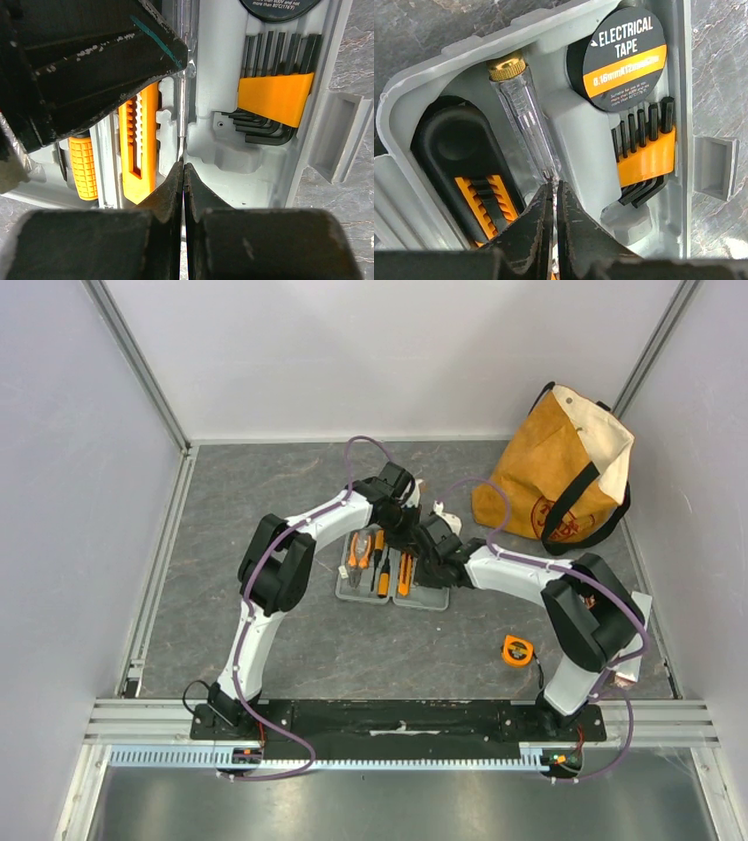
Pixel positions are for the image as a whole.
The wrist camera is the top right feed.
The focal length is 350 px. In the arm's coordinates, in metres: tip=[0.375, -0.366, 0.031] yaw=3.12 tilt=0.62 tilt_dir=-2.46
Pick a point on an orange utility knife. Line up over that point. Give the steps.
Orange utility knife: pixel (478, 198)
Going straight down, the gripper lands at: (535, 171)
Error right in the image ≈ -0.033 m
Error up in the image ≈ 0.011 m, after correcting for the viewing angle (in raw pixels, the point is below the landing spot)
Image right, in the arm's axes = (cos(yaw), sin(yaw)) = (cos(3.12), sin(3.12)) = (-1.000, 0.022)
Image up, in the arm's axes = (-sin(yaw), cos(yaw)) = (-0.022, -1.000)
Move = error right * image right + error up * image up = -0.033 * (-1.000, 0.022) + 0.011 * (-0.022, -1.000) = (0.033, -0.012) m
Target = tip + move = (0.375, -0.366) + (0.033, -0.012) = (0.408, -0.378) m
Distance to move = sqrt(0.033^2 + (-0.012)^2) = 0.035 m
Lined up before the move (within 0.02 m)? 0.035 >= 0.02, so no
